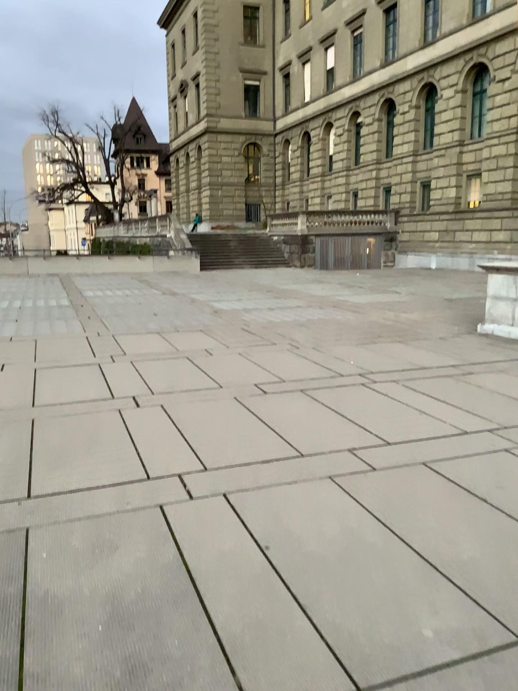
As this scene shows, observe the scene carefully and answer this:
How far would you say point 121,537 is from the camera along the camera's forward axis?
10.1 feet

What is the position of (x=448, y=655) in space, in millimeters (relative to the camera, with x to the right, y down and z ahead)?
(728, 1218, 2195)

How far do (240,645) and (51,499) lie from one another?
1.75 metres

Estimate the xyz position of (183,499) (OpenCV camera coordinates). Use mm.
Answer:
(-460, 997, 3537)

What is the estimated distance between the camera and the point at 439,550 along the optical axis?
2.94 metres

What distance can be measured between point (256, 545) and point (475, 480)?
1.67 meters

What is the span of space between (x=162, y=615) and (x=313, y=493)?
1419 millimetres

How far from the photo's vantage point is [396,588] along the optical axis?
8.60 ft

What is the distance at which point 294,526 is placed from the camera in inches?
126

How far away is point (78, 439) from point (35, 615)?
7.13 ft

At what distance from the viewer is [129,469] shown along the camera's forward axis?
3.94 metres

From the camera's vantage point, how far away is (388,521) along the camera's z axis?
10.7 feet

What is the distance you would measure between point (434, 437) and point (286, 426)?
4.03ft

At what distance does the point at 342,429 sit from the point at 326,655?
2793mm

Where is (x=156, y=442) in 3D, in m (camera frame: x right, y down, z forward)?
(-0.79, 0.82, 4.48)

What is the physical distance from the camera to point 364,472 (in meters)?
3.95

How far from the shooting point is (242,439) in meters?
4.59

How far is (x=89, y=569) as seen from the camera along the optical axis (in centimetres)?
276
